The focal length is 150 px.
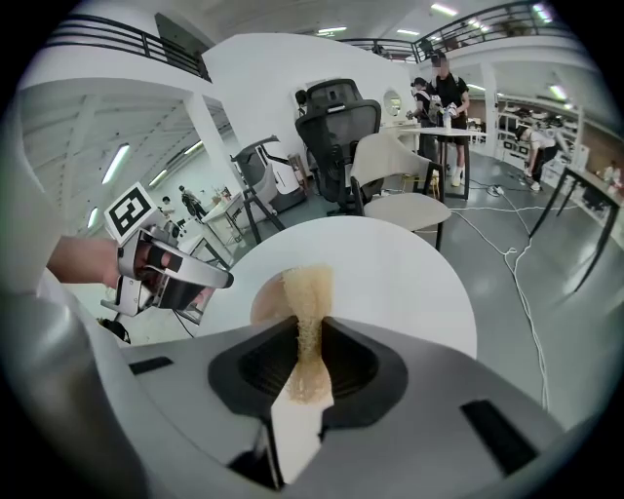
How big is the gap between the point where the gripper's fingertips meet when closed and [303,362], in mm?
40

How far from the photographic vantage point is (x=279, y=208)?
2147 millimetres

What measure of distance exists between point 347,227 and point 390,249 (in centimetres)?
11.3

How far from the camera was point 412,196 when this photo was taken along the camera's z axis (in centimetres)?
73.9

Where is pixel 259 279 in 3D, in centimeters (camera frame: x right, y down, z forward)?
(-11.7, 7.1, 30.8)

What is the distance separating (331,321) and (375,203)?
83.3 cm

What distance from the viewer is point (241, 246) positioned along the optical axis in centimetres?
187.7

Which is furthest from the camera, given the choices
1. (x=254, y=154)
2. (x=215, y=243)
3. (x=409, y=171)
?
(x=215, y=243)

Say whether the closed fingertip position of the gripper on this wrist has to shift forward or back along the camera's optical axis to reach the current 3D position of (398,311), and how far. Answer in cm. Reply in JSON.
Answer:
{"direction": "forward", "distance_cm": 6.9}

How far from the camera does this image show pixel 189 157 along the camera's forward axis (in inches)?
141.43

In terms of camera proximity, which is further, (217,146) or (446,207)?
(217,146)

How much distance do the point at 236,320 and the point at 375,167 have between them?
0.973m

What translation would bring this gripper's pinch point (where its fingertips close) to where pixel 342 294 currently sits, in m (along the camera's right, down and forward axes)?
(0.054, 0.023, 0.117)

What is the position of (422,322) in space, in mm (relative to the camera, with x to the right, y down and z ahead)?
(142, 98, 152)

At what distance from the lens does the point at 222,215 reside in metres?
1.847

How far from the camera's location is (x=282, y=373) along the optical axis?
3.17 inches

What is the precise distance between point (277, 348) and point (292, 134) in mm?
3242

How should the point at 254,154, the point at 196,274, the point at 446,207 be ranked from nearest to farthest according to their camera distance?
1. the point at 196,274
2. the point at 446,207
3. the point at 254,154

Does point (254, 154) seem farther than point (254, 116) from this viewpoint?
No

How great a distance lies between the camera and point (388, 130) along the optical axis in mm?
2262

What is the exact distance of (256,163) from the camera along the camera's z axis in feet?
5.616

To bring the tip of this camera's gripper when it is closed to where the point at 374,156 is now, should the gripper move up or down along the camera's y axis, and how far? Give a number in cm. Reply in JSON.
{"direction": "up", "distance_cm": 59.2}

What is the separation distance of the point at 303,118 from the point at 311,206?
1.347 m

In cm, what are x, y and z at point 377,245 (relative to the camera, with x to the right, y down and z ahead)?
(12.4, -0.3, 26.8)

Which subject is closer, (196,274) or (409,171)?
(196,274)

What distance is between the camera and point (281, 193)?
2.041 meters

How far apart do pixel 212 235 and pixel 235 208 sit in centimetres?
55.0
